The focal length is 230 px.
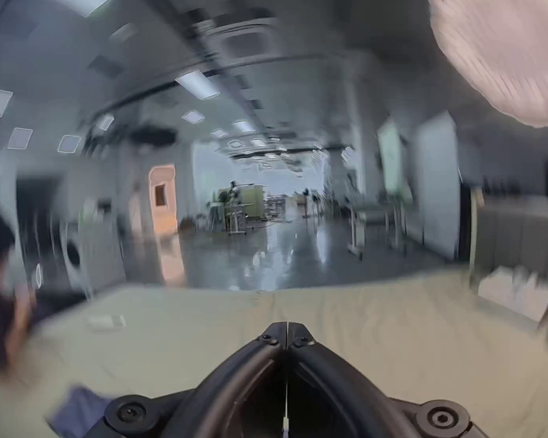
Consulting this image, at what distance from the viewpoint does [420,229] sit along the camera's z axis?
3.057m

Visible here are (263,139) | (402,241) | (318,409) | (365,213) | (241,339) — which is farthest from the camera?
(263,139)

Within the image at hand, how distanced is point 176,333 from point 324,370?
69.4 centimetres

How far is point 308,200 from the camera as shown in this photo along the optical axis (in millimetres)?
5972

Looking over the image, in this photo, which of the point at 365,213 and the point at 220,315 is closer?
the point at 220,315

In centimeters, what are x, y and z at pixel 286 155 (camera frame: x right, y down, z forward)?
(32.6, -168.6, 584.4)

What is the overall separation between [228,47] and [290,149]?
3.280 meters

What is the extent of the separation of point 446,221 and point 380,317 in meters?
2.474

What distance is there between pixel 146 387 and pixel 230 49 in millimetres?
4118

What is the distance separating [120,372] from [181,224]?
5.745m

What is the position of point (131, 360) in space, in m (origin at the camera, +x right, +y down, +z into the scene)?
(-0.385, 0.363, 0.441)

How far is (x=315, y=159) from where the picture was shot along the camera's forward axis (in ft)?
19.337

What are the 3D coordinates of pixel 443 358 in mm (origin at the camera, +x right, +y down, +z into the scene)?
(443, 374, 403)

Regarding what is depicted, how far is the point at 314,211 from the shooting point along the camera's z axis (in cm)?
596.4

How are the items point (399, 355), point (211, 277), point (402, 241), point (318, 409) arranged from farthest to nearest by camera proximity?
point (402, 241) → point (211, 277) → point (399, 355) → point (318, 409)

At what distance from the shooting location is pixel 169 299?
83.6 cm

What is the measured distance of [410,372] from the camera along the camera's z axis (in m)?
0.392

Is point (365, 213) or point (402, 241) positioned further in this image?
point (402, 241)

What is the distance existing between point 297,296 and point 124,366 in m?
0.688

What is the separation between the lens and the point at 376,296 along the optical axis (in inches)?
33.37

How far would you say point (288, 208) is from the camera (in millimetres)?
5948

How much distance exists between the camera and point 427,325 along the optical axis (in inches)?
22.69

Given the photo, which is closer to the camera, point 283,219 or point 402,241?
point 402,241
